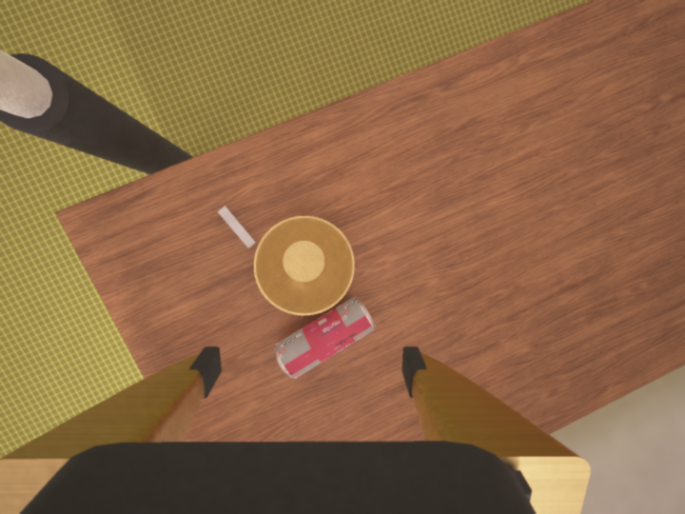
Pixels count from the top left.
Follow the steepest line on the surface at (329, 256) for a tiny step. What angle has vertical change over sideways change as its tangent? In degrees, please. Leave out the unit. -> 44
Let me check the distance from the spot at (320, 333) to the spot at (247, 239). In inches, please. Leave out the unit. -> 6.3
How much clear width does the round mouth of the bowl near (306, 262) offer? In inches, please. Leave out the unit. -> 4.7
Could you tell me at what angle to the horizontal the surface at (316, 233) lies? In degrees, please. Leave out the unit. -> 50
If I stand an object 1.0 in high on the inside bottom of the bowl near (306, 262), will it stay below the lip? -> yes
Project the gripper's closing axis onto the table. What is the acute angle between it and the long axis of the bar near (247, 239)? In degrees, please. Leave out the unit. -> 51
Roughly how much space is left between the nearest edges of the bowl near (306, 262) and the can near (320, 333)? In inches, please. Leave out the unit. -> 0.7
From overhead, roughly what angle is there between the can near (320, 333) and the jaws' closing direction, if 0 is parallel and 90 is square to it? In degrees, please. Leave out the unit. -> 30
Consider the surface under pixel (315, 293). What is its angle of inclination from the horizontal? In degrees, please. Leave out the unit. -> 52
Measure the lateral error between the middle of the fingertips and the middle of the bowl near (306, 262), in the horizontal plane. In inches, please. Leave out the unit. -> 0.2
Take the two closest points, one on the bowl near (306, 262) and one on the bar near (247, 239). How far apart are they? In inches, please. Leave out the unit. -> 1.1
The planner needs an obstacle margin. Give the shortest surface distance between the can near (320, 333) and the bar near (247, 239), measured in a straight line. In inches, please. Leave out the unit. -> 5.2
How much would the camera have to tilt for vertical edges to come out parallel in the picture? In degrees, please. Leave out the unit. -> 81
